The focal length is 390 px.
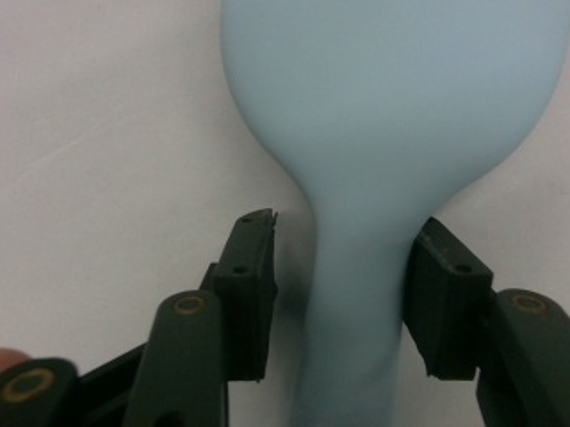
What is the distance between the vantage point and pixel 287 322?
11.2cm

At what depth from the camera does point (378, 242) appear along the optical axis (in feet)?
0.25

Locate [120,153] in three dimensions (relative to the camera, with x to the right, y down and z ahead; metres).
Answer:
(-0.048, -0.017, 0.115)

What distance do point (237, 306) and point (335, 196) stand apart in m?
0.03

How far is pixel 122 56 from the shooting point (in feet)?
0.38

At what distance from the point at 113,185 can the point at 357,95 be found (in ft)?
0.26

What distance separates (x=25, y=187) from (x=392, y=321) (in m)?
0.11

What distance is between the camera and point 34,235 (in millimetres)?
116

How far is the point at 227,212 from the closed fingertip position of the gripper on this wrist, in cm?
3.3

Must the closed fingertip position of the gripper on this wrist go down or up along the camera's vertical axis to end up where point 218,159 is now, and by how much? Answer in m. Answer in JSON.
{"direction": "up", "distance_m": 0.023}

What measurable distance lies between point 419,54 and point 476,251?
6.5cm

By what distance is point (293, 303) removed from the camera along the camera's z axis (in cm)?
11.2

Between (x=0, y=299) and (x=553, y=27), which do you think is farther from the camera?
(x=0, y=299)

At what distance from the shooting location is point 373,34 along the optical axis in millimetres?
70

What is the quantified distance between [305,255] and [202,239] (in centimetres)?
3.0

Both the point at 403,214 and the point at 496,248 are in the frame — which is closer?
the point at 403,214

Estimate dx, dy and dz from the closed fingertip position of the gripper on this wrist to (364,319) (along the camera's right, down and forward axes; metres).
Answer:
(0.002, 0.015, -0.031)

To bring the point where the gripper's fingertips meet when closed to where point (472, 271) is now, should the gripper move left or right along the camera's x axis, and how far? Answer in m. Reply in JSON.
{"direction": "right", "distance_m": 0.019}

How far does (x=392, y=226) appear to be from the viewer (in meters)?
0.08

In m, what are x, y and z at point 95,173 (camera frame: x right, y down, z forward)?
(-0.055, -0.012, 0.116)

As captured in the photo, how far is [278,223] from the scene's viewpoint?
0.11 metres

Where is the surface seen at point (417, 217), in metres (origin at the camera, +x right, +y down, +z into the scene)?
(0.027, 0.001, 0.077)

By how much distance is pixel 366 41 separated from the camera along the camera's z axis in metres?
0.07

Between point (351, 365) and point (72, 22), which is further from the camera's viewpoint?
point (72, 22)

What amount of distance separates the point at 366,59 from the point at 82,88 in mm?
88
